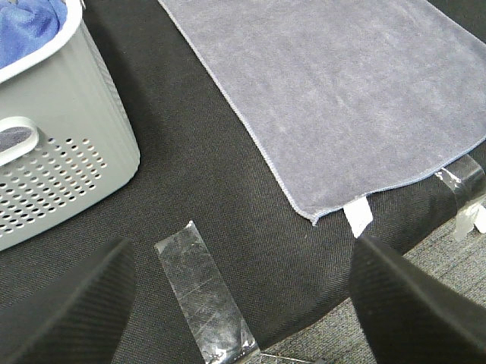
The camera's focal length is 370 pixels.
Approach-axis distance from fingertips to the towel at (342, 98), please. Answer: Still 0.335 meters.
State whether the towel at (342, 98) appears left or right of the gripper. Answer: Right, I think.
